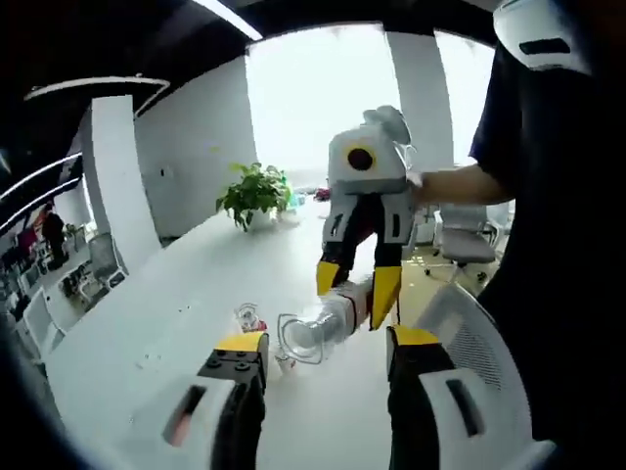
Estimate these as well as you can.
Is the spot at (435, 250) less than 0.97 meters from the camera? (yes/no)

no

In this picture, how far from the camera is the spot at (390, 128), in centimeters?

17.1 centimeters

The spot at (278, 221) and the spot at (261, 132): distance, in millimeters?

1729 millimeters

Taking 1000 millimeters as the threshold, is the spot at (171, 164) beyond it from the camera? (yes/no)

yes

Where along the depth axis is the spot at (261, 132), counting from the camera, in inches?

89.5 inches

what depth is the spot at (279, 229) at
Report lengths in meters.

1.051 meters

